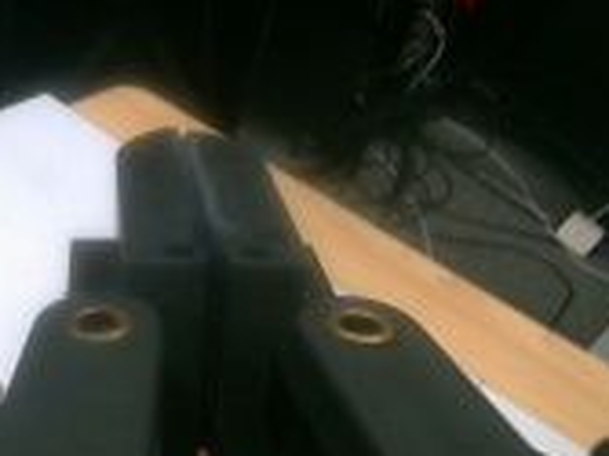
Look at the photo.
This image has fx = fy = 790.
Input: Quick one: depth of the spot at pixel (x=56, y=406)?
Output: Around 0.059 m.
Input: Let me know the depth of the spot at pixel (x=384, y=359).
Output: Looks like 0.070 m.
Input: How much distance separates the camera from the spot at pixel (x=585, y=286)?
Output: 1.727 m, roughly.
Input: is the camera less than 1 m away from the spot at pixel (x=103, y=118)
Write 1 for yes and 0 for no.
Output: 1
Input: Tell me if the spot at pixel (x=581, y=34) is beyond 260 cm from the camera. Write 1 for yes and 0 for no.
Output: 0
